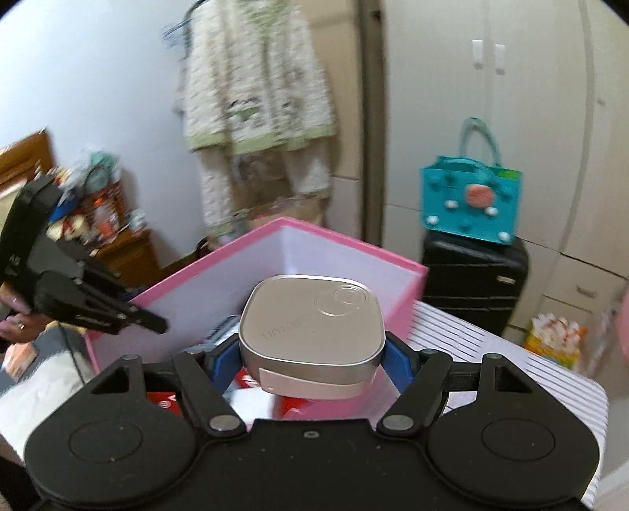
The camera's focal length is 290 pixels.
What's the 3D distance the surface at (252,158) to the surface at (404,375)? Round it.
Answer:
1.53 m
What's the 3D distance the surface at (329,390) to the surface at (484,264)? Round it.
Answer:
0.81 m
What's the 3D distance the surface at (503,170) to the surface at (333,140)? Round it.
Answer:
0.73 m
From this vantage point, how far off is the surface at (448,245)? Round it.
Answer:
0.80 m
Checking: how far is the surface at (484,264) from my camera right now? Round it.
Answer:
0.75 m
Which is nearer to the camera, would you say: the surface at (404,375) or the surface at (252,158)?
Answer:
The surface at (404,375)
